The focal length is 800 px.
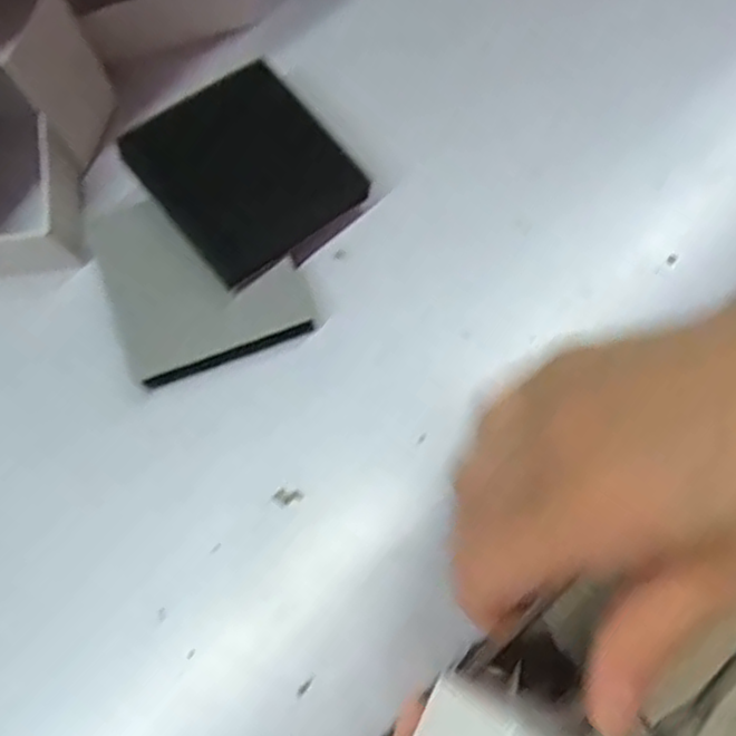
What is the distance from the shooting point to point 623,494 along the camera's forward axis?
0.193 metres

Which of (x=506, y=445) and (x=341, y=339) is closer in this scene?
(x=506, y=445)

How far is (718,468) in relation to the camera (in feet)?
0.620

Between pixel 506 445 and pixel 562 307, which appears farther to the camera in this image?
pixel 562 307

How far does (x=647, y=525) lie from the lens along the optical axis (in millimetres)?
190

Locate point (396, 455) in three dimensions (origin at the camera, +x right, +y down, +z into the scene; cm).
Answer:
(1.0, 3.1, 28.1)

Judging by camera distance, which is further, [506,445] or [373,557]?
[373,557]

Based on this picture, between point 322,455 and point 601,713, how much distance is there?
12.4 cm

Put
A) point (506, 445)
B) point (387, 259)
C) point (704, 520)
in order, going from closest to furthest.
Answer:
point (704, 520), point (506, 445), point (387, 259)

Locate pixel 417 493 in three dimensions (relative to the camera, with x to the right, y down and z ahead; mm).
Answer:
(17, 43, 275)

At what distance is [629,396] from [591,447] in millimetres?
17

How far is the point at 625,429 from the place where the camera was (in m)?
0.198

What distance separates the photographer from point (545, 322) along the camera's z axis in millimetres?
293

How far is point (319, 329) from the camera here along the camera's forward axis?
0.292 meters

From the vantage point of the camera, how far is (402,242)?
0.304 m

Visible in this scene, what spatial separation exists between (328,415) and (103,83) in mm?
152

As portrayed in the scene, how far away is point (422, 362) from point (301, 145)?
90 millimetres

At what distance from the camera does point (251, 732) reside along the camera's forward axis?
0.259m

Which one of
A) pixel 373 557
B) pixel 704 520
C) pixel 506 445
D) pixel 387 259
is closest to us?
pixel 704 520

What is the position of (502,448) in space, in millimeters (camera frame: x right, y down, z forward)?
(35, 21, 212)

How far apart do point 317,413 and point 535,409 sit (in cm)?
9.6

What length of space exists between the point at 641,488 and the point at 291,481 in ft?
0.419

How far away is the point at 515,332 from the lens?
0.965ft
